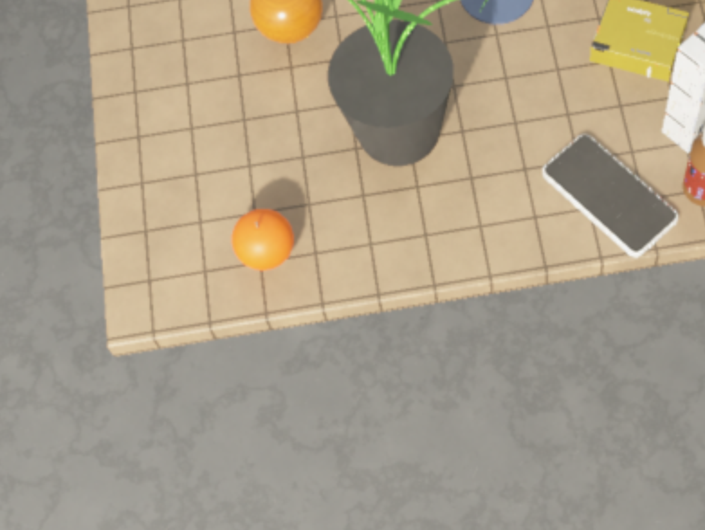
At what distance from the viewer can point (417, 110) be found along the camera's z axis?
1.375m

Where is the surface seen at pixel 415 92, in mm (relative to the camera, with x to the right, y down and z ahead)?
(64, -174, 1384)

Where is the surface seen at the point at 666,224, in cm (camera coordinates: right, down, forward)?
(32.8, -4.3, 141.1)

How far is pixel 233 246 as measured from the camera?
1.421m

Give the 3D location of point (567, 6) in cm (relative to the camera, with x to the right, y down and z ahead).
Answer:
(24.4, -29.5, 154.7)

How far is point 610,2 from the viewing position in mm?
1507

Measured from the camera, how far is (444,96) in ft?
4.523

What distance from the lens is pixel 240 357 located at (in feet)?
7.409

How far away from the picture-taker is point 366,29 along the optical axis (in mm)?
1422

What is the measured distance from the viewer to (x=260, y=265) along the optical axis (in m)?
1.415

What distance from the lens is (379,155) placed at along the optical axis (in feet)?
4.797

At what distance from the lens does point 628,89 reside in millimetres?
1493
